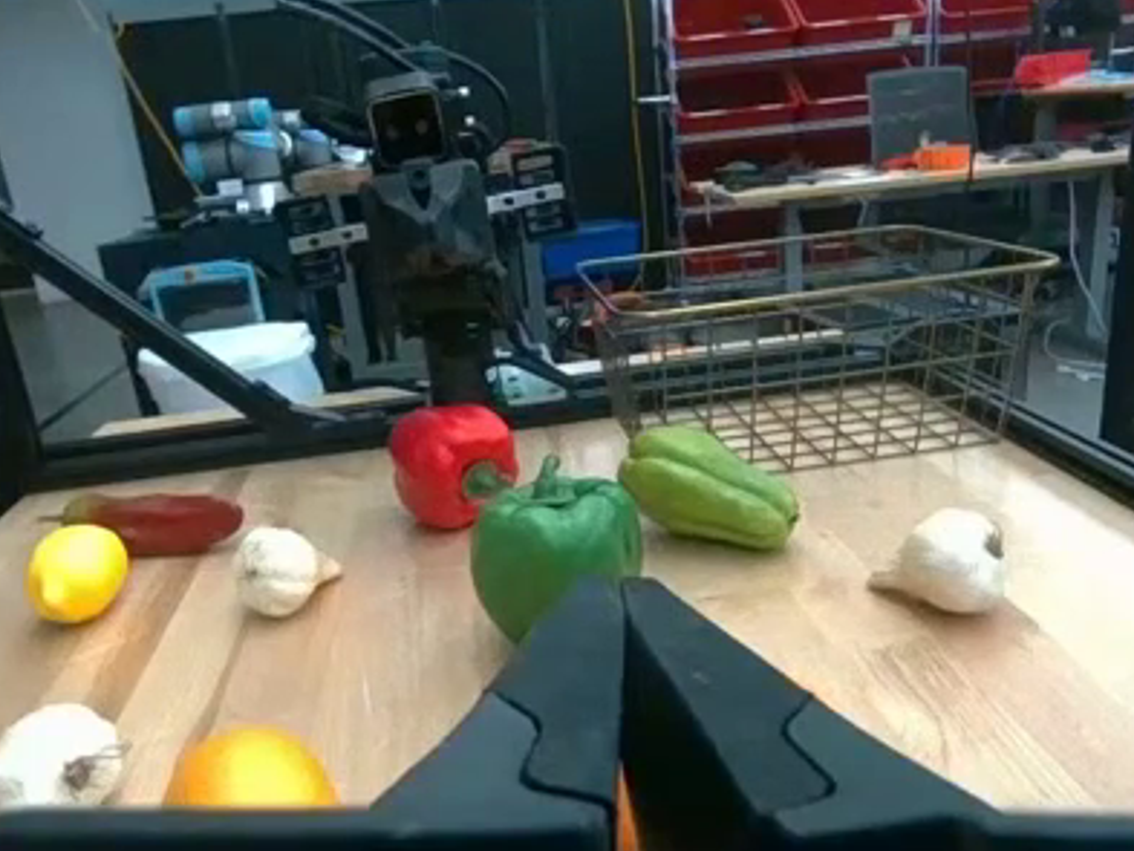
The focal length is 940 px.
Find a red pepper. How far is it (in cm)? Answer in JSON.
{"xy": [451, 442], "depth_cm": 56.7}
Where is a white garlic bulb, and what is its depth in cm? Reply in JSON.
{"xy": [945, 572], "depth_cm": 42.3}
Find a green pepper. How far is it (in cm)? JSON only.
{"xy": [561, 529], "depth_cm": 40.6}
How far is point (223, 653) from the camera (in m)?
0.48
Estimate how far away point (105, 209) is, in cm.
466.9
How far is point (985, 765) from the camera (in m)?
0.34
